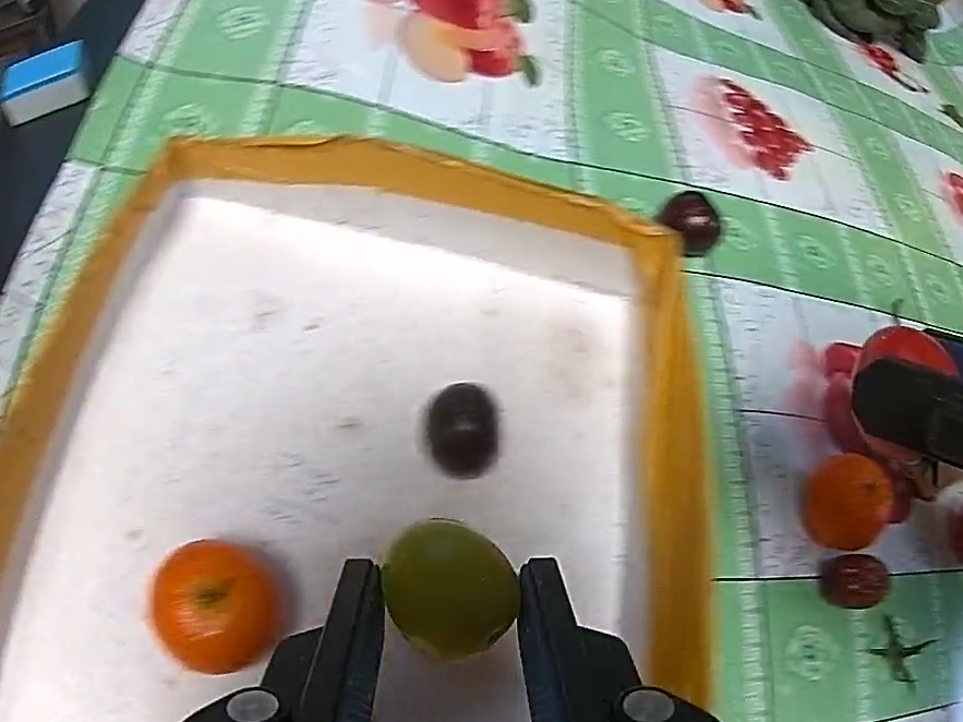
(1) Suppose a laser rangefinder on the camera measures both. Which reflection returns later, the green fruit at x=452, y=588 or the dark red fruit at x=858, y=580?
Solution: the dark red fruit
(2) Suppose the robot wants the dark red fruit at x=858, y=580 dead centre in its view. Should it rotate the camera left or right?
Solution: right
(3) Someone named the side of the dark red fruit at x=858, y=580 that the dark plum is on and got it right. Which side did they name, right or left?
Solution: left
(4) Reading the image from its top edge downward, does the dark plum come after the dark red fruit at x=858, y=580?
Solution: no
